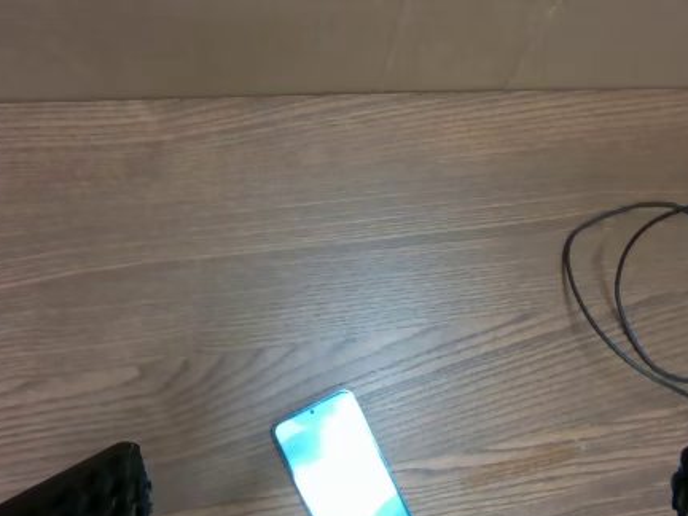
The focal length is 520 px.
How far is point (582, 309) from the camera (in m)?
0.543
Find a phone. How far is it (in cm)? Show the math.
Position in the image: (327, 445)
Edge pixels: (307, 510), (389, 471)
Size in pixels = √((389 − 307)² + (510 − 471)²) = 91 px
Physical size ≈ 7.6 cm
Distance from the camera = focal length × physical size ÷ size in pixels = 520 × 7.6 ÷ 91 = 43.4 cm
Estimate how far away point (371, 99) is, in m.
0.550
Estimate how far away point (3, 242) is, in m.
0.438
